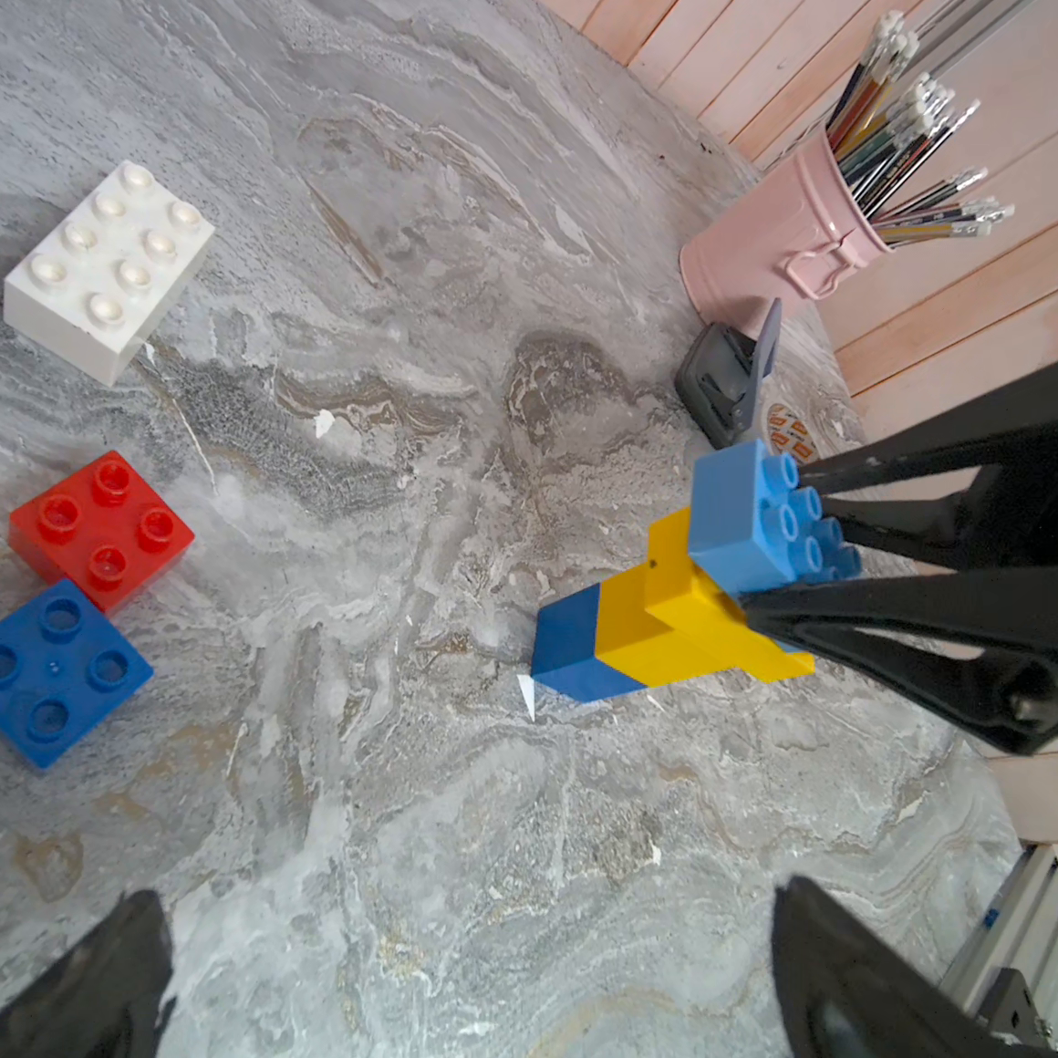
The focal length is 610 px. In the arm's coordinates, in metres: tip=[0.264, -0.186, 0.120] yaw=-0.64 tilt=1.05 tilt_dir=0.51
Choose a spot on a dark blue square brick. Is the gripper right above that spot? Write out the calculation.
Dark blue square brick: pixel (52, 667)
Going straight down, the gripper lands at: (252, 892)
Gap right in the image ≈ -0.062 m
Gap up in the image ≈ 0.046 m
Image right, in the arm's axes = (cos(yaw), sin(yaw)) = (cos(-0.64), sin(-0.64)) = (0.802, -0.597)
Image up, in the arm's axes = (-sin(yaw), cos(yaw)) = (0.597, 0.802)
Move = gap right × image right + gap up × image up = -0.062 × (0.802, -0.597) + 0.046 × (0.597, 0.802) = (-0.022, 0.074) m
New position = tip + move = (0.264, -0.186) + (-0.022, 0.074) = (0.242, -0.112) m
Distance to move = √((-0.022)² + 0.074²) = 0.077 m
Lined up (within 0.02 m)? 0.077 ≥ 0.02, so no
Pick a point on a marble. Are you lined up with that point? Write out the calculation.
Marble: pixel (465, 891)
Going straight down, the gripper lands at: (252, 892)
Gap right in the image ≈ 0.074 m
Gap up in the image ≈ 0.000 m
Image right, in the arm's axes = (cos(yaw), sin(yaw)) = (cos(-0.64), sin(-0.64)) = (0.802, -0.597)
Image up, in the arm's axes = (-sin(yaw), cos(yaw)) = (0.597, 0.802)
Move = gap right × image right + gap up × image up = 0.074 × (0.802, -0.597) + 0.000 × (0.597, 0.802) = (0.059, -0.044) m
New position = tip + move = (0.264, -0.186) + (0.059, -0.044) = (0.323, -0.230) m
Distance to move = √(0.059² + (-0.044)²) = 0.074 m
Lined up (within 0.02 m)? 0.074 ≥ 0.02, so no
